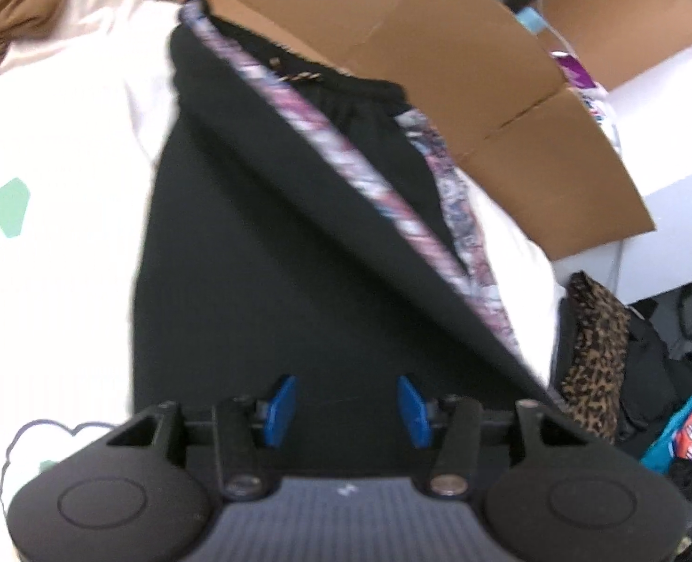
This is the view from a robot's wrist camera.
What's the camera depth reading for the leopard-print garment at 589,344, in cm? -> 40.1 centimeters
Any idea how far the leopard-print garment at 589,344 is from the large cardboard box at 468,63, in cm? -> 41.1 centimeters
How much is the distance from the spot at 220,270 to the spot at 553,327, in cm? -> 44.5 centimeters
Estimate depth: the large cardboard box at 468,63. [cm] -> 33.6 centimeters
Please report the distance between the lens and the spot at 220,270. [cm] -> 21.7 centimeters
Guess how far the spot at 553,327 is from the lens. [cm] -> 43.3 centimeters
